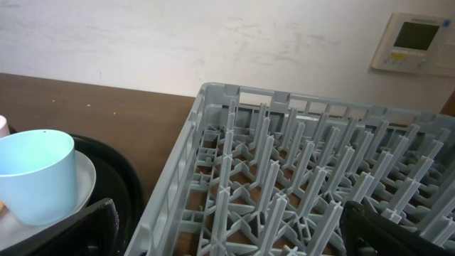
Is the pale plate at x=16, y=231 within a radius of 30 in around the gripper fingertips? yes
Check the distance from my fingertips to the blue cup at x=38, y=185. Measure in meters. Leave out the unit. 0.207
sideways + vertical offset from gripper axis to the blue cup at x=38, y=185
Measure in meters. 0.172 to the left; 0.065 down
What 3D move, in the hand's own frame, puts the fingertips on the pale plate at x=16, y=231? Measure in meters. 0.222 to the left; 0.130 down; 0.101 forward
